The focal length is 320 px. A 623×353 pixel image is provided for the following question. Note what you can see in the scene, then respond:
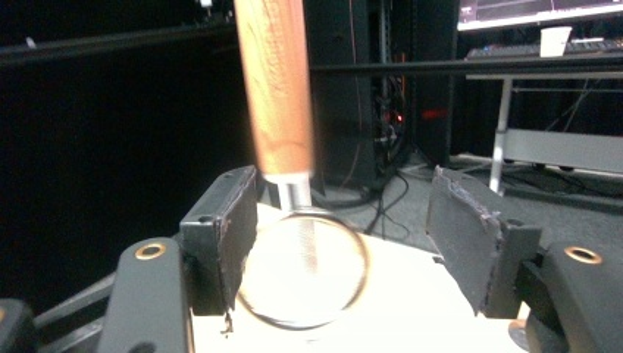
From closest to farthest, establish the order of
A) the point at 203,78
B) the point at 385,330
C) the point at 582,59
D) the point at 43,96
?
1. the point at 385,330
2. the point at 582,59
3. the point at 43,96
4. the point at 203,78

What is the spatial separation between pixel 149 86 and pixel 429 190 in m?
1.427

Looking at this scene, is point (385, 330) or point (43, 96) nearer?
point (385, 330)

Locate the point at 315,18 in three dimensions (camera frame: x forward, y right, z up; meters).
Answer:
(1.530, 0.021, 0.757)

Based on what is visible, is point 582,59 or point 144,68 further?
point 144,68

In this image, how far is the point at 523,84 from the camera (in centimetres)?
148.9

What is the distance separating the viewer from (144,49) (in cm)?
110.3

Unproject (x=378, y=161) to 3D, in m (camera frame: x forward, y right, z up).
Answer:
(1.754, 0.370, 0.082)

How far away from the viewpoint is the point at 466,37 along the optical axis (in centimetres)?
142.5

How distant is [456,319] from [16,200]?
1117mm

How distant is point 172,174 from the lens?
4.092 ft

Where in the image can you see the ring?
(303, 268)

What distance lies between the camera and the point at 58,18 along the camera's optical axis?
0.928 metres

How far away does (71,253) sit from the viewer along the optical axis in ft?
3.282

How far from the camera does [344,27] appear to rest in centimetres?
147.6

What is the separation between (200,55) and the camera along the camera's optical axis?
1282 mm

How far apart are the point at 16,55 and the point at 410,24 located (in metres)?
1.688

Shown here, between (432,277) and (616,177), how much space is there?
5.853 ft
